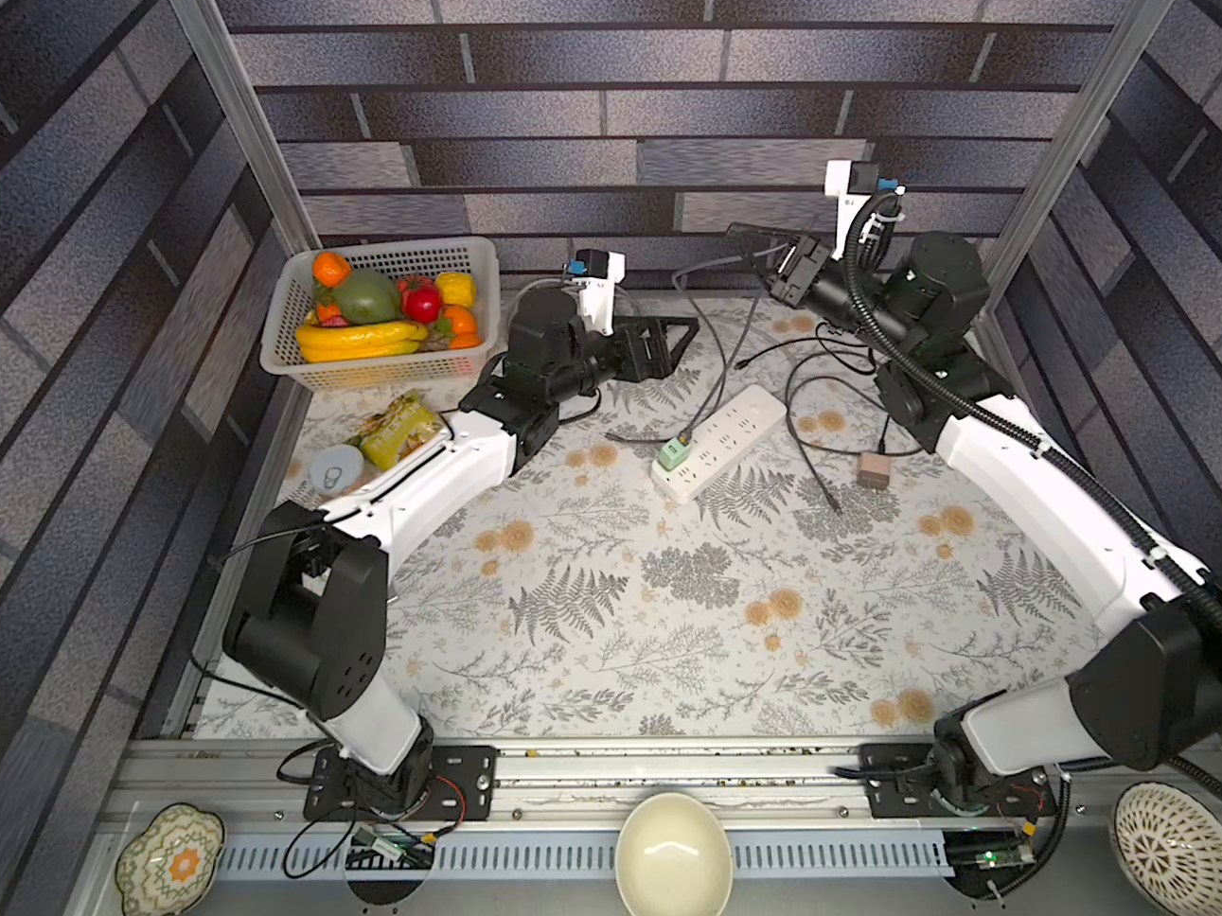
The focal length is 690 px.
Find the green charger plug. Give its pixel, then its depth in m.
(671, 454), 0.941 m
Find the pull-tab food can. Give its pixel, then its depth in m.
(335, 469), 0.940 m
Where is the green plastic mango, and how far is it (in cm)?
(365, 295), 109.7 cm
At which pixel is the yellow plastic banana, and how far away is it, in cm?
(319, 341), 103.8 cm
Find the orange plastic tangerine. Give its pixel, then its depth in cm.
(330, 269), 110.9 cm
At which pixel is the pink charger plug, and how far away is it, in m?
(874, 468), 0.987 m
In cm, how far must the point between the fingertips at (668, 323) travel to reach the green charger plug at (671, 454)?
21.3
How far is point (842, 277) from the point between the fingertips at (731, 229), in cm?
12.0
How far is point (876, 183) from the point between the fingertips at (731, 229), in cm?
13.9
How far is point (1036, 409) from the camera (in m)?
1.141
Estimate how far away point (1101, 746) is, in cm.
47.1
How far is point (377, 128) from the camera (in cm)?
101.9
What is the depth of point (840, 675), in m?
0.834
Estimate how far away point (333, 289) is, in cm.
110.2
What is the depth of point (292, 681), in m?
0.458
